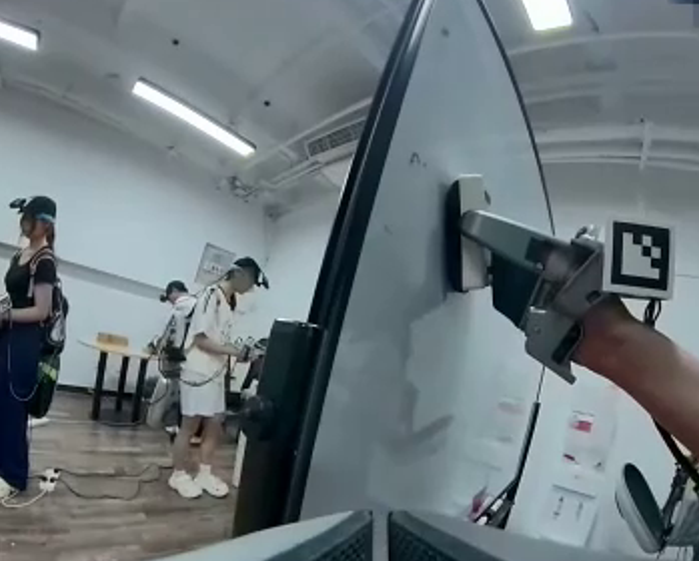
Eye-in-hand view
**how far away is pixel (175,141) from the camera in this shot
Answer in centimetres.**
362.4 cm.

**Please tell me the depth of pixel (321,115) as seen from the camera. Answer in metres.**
3.117 m.

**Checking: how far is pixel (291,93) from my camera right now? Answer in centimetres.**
292.4 cm.

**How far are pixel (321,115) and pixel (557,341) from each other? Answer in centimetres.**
340.8 cm.

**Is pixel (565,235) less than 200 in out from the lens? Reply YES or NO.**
YES.

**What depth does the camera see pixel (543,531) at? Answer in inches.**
46.1 in.

